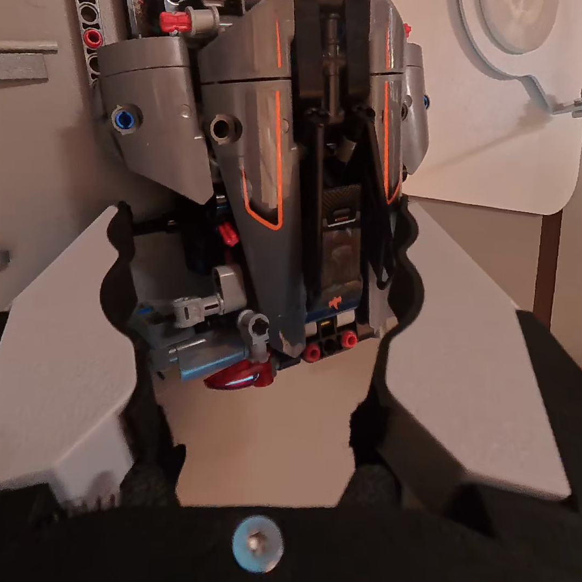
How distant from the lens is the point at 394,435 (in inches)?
2.97

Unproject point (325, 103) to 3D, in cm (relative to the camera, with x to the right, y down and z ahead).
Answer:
(1.0, -5.5, 12.2)

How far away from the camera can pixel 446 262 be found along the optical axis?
0.343 feet

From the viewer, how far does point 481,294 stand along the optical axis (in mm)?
96

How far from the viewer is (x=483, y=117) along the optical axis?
0.234 m

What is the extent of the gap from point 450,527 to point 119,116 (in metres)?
0.117

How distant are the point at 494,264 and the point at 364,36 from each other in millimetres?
183

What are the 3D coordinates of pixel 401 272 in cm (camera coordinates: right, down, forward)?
(2.6, -0.6, 10.6)

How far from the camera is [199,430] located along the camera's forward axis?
0.617 feet

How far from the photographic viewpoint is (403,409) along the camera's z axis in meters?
0.073

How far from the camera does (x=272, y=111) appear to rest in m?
0.114

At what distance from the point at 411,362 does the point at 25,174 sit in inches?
5.31

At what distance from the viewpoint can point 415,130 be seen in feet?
0.514

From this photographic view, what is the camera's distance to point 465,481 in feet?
0.216

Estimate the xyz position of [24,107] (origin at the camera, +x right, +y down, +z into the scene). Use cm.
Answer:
(-8.9, -6.2, 13.3)
